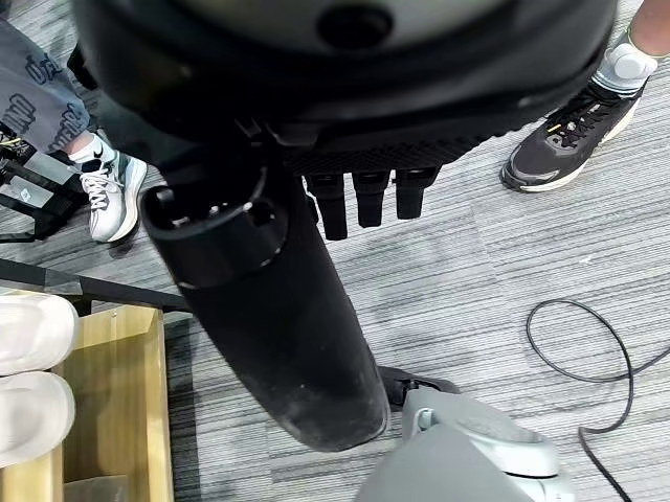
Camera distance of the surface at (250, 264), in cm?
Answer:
7 centimetres, roughly.
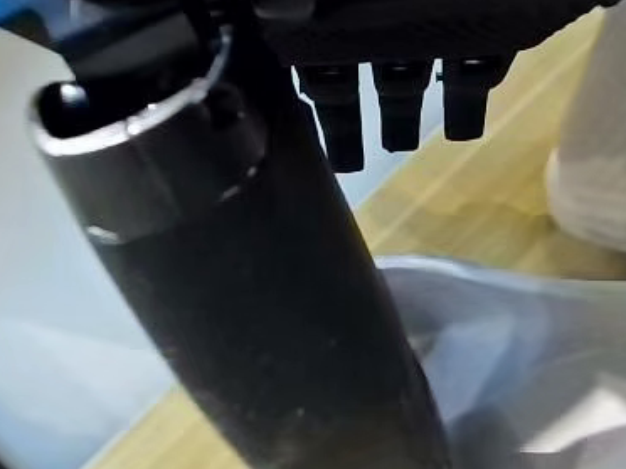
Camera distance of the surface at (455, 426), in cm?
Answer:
17 centimetres, roughly.
